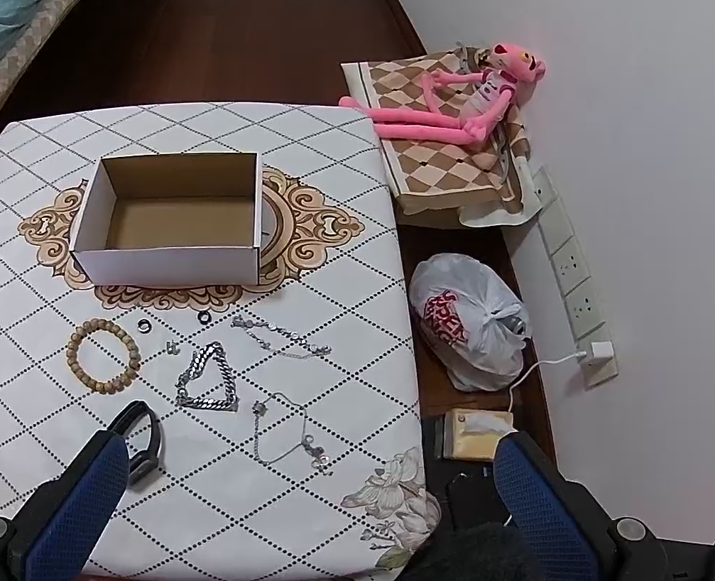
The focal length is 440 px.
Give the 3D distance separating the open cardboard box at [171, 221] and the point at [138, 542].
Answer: about 33.4 centimeters
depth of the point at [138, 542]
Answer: about 30.1 centimeters
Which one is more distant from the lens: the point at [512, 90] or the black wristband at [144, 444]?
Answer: the point at [512, 90]
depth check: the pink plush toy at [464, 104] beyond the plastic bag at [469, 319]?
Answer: yes
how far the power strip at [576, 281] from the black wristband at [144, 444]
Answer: about 75.0 centimeters
